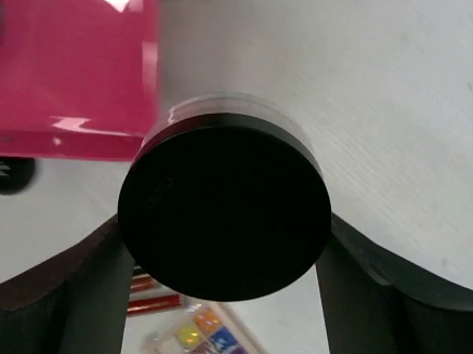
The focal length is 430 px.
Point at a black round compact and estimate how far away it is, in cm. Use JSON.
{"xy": [223, 207], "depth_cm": 11.9}
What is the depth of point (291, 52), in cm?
31.8
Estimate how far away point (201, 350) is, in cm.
32.4
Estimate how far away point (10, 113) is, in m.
0.223
